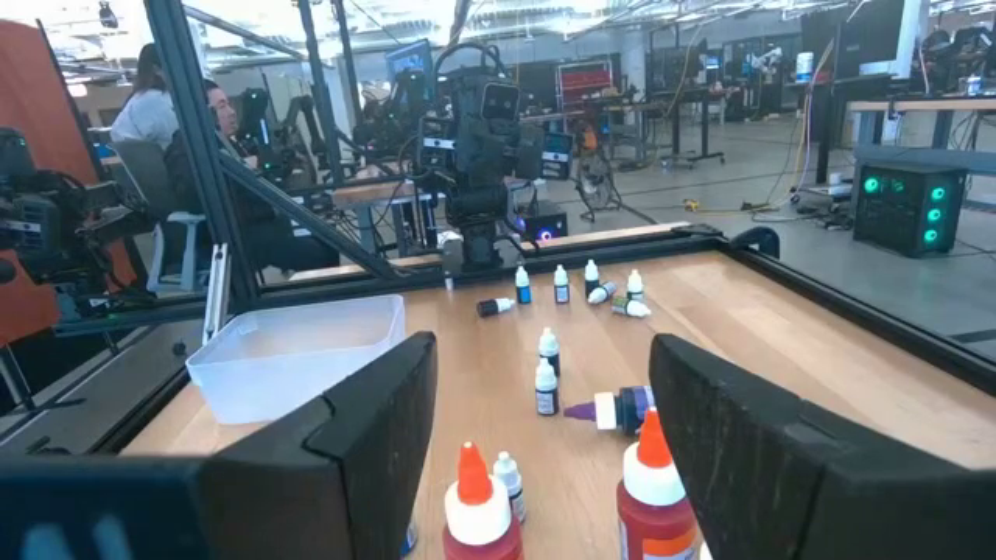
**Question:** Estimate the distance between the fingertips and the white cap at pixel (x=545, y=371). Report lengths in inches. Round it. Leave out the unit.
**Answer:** 12

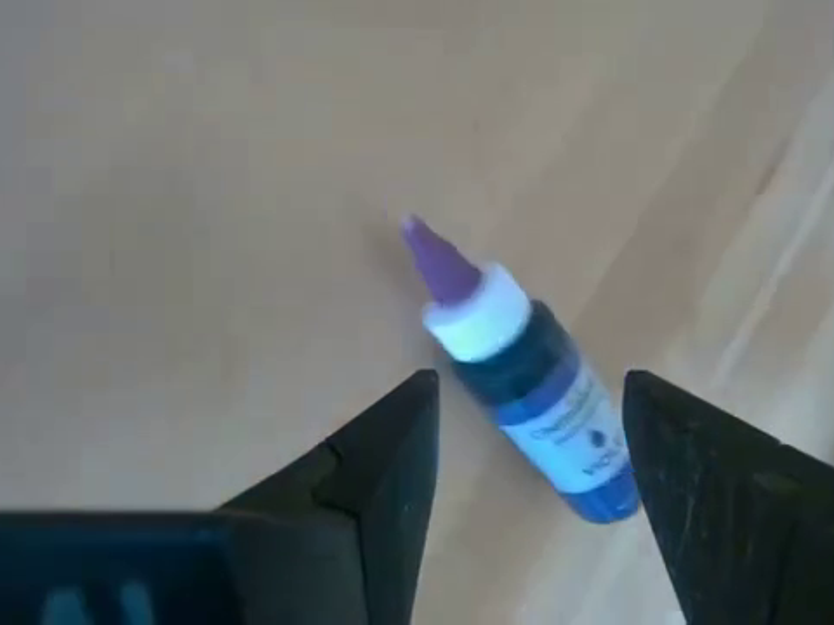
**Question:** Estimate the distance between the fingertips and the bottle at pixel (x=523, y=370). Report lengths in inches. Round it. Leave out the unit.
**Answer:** 2

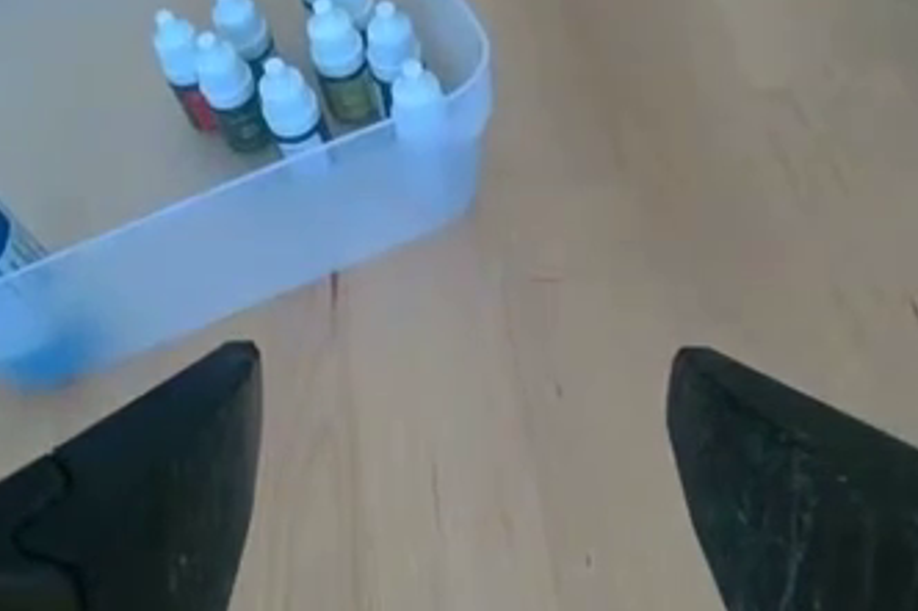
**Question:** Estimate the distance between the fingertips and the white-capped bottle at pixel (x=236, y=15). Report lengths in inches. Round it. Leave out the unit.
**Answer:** 9

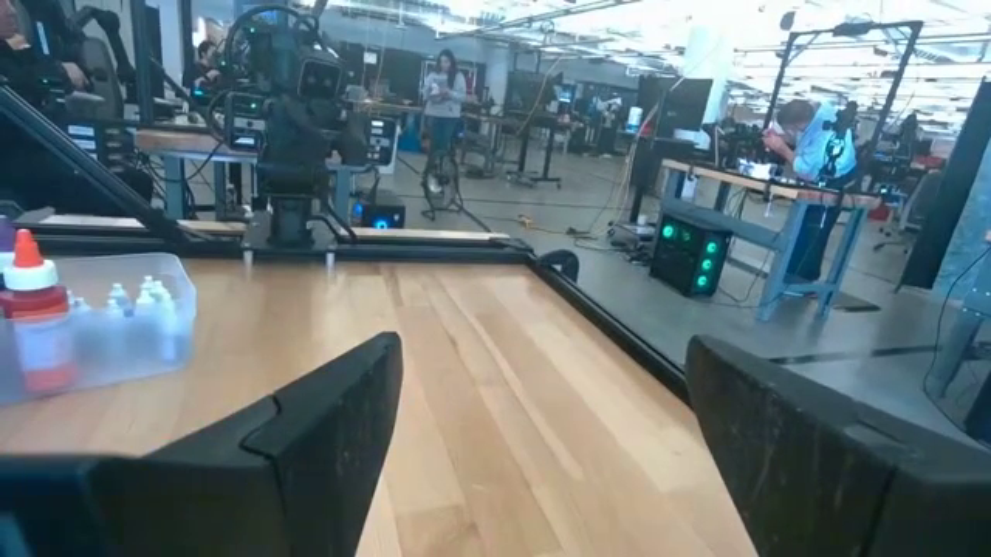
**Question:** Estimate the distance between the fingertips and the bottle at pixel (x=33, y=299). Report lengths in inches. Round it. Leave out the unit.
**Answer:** 16

